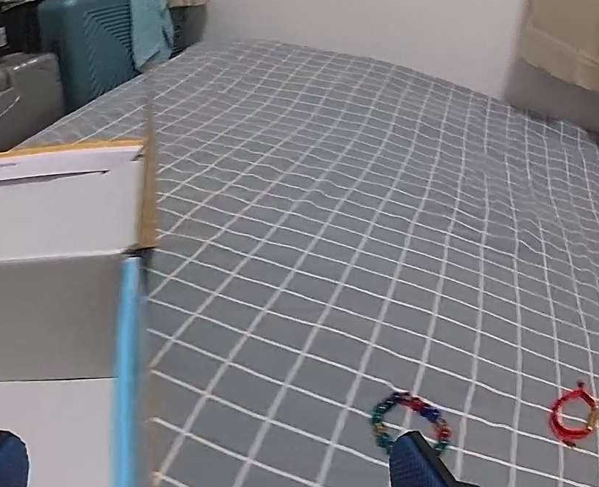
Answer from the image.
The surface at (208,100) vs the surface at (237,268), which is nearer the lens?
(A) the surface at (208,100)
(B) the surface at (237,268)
(B) the surface at (237,268)
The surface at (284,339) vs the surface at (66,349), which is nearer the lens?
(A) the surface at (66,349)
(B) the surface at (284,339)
(A) the surface at (66,349)
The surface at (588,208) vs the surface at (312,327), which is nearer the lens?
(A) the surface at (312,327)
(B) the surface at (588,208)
(A) the surface at (312,327)
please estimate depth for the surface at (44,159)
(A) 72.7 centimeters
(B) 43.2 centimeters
(B) 43.2 centimeters
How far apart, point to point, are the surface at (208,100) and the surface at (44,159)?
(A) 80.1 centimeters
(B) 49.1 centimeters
(B) 49.1 centimeters
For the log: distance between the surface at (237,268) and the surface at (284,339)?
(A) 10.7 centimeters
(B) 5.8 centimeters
(A) 10.7 centimeters
